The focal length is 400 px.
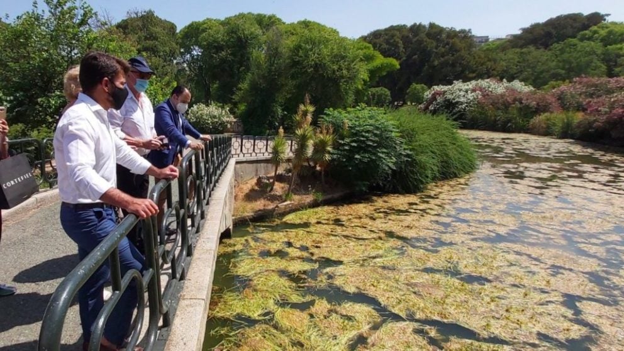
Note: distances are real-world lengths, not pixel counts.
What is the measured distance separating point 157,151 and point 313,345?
2.27 meters

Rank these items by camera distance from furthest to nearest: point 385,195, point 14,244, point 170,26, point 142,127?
1. point 170,26
2. point 385,195
3. point 14,244
4. point 142,127

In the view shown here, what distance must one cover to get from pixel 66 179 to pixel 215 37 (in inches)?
924

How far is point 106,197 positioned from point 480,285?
15.0 feet

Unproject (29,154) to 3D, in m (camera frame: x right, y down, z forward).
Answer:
(-4.56, -0.34, 6.46)

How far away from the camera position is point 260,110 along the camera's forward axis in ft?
58.2

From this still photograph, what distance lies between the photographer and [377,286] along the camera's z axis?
492 cm

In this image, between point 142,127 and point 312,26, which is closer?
point 142,127

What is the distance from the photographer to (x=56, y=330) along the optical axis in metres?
1.01

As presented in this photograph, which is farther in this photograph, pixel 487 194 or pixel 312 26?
pixel 312 26

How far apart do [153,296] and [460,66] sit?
41.3 meters

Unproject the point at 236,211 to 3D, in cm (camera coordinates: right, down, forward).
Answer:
(-144, 67, 760)

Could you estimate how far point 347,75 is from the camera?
55.5 ft

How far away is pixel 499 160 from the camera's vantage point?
47.9 feet

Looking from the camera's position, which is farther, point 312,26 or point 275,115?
point 312,26

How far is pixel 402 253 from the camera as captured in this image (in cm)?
600

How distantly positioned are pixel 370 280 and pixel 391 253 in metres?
1.05

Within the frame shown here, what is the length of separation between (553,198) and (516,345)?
6.82 m

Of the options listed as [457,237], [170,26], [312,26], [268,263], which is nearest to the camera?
[268,263]

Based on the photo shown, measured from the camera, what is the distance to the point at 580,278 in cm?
522

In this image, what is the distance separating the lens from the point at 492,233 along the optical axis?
698cm

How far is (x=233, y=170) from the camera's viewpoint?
24.6 feet

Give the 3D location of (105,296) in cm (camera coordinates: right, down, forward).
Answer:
(-142, 83, 276)
